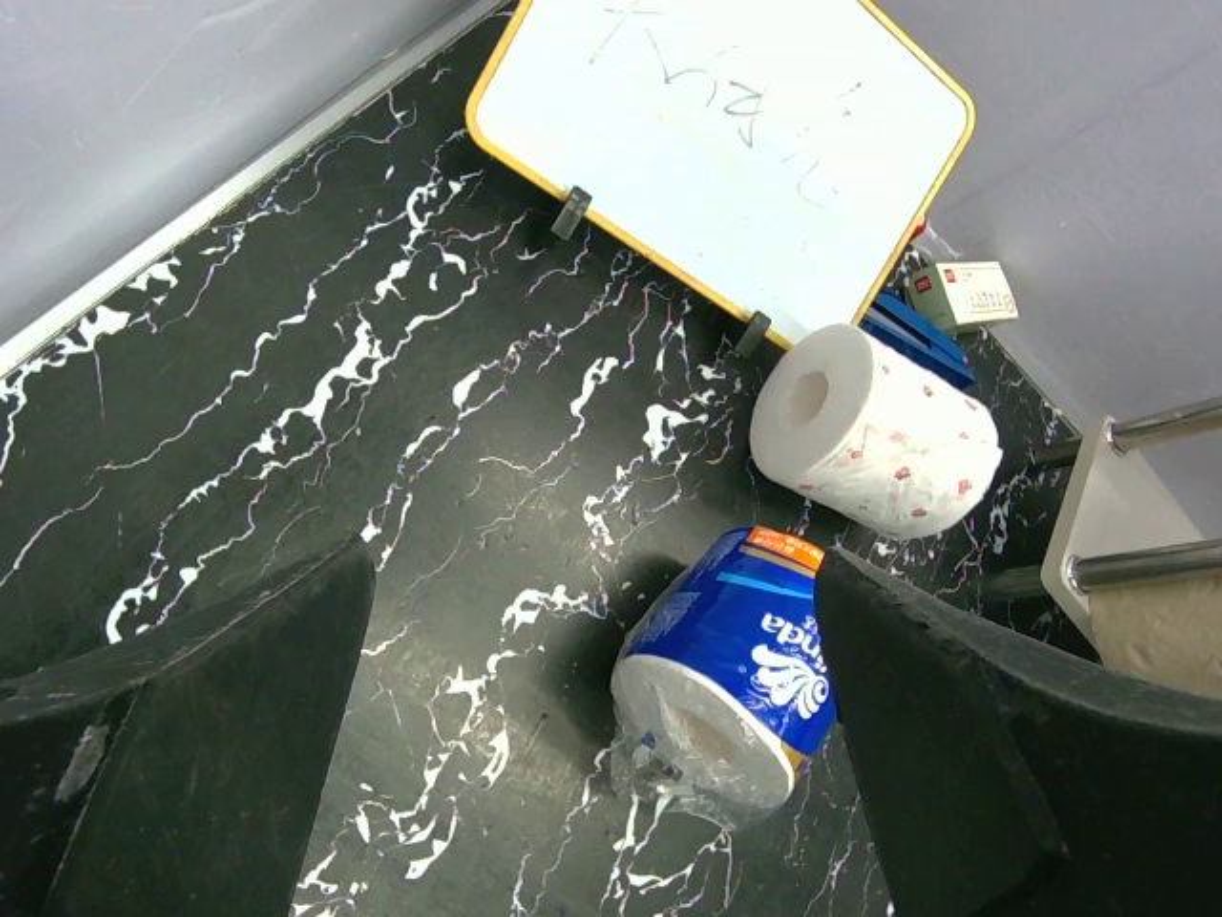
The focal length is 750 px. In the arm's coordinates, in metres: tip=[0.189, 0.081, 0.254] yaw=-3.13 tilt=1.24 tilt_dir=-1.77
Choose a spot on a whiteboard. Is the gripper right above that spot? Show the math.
Whiteboard: pixel (766, 144)
Going straight down, the gripper lands at: (325, 637)
Gap right in the image ≈ 0.217 m
Gap up in the image ≈ 0.311 m
Image right, in the arm's axes = (cos(yaw), sin(yaw)) = (cos(-3.13), sin(-3.13)) = (-1.000, -0.012)
Image up, in the arm's axes = (-sin(yaw), cos(yaw)) = (0.012, -1.000)
Move = gap right * image right + gap up * image up = 0.217 * (-1.000, -0.012) + 0.311 * (0.012, -1.000) = (-0.213, -0.314) m
New position = tip + move = (0.189, 0.081) + (-0.213, -0.314) = (-0.024, -0.233) m
Length of the move = sqrt((-0.213)^2 + (-0.314)^2) = 0.379 m
Lined up (within 0.02 m)? 0.379 >= 0.02, so no
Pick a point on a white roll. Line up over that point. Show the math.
White roll: pixel (860, 428)
Going straight down, the gripper lands at: (325, 637)
Gap right in the image ≈ 0.260 m
Gap up in the image ≈ 0.122 m
Image right, in the arm's axes = (cos(yaw), sin(yaw)) = (cos(-3.13), sin(-3.13)) = (-1.000, -0.012)
Image up, in the arm's axes = (-sin(yaw), cos(yaw)) = (0.012, -1.000)
Move = gap right * image right + gap up * image up = 0.260 * (-1.000, -0.012) + 0.122 * (0.012, -1.000) = (-0.259, -0.125) m
New position = tip + move = (0.189, 0.081) + (-0.259, -0.125) = (-0.070, -0.044) m
Length of the move = sqrt((-0.259)^2 + (-0.125)^2) = 0.288 m
Lined up before moving (within 0.02 m)? 0.288 >= 0.02, so no
